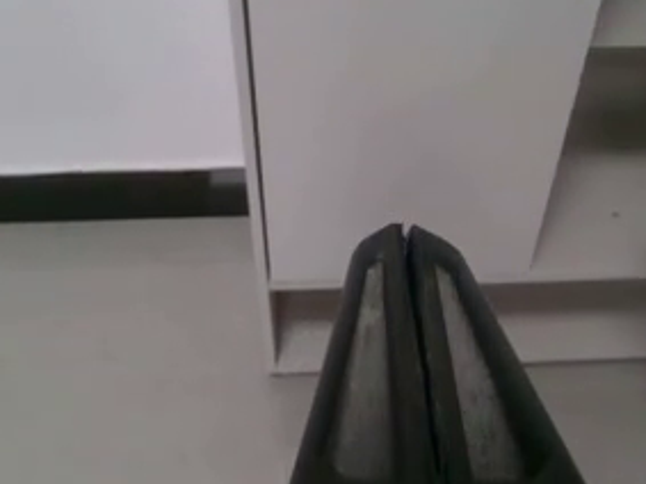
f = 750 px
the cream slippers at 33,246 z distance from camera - can't see any cream slippers
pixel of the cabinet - 414,69
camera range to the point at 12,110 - 78.7 cm
